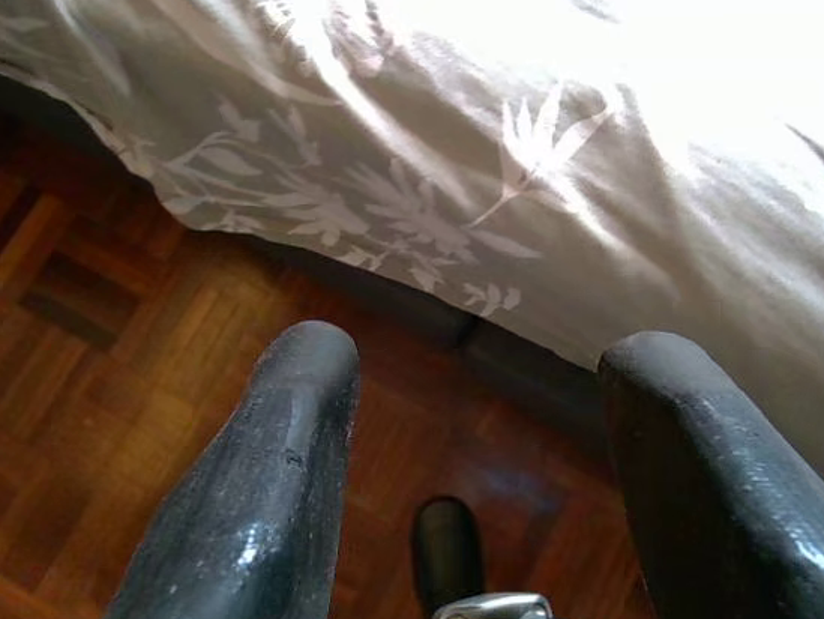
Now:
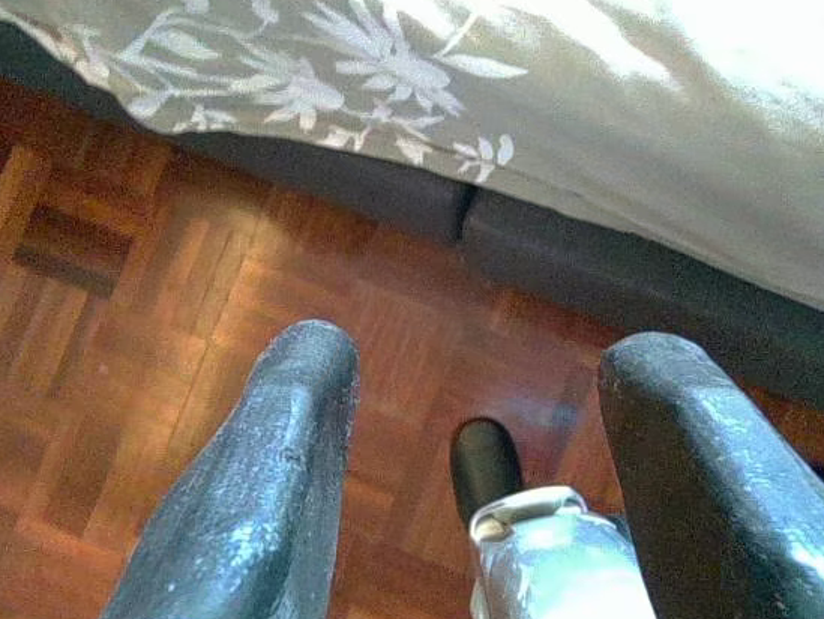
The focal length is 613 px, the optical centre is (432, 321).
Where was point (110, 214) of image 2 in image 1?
[122, 271]
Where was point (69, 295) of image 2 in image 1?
[69, 344]
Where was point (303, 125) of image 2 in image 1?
[326, 241]
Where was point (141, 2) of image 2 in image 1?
[198, 126]
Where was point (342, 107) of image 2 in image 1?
[366, 234]
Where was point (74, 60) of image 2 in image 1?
[120, 150]
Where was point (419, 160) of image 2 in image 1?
[430, 287]
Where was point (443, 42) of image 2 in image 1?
[470, 218]
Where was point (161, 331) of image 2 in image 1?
[152, 392]
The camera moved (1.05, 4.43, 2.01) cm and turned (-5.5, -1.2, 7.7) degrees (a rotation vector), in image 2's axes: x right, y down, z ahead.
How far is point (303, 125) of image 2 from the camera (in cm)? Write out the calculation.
In image 1: (326, 241)
Lens distortion: small
Without the rotation = (326, 241) rotated by (5.5, 1.2, -7.7) degrees = (324, 195)
Disparity in y = 195 − 125 = 70 px
Pixels from centre = 195 − 321 = -126 px
Depth = (focal length × move down − pixels from centre × move ahead) ÷ disparity = (613 × 4.43 − (-126) × 2.01) ÷ 70 = (2715.59 − (-253.26)) ÷ 70 = 2968.85 ÷ 70 = 42.4 cm
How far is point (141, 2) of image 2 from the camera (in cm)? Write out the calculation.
In image 1: (198, 126)
Lens distortion: small
Without the rotation = (198, 126) rotated by (5.5, 1.2, -7.7) degrees = (176, 95)
Disparity in y = 95 − 2 = 93 px
Pixels from centre = 95 − 321 = -226 px
Depth = (focal length × move down − pixels from centre × move ahead) ÷ disparity = (613 × 4.43 − (-226) × 2.01) ÷ 93 = (2715.59 − (-454.26)) ÷ 93 = 3169.85 ÷ 93 = 34.1 cm
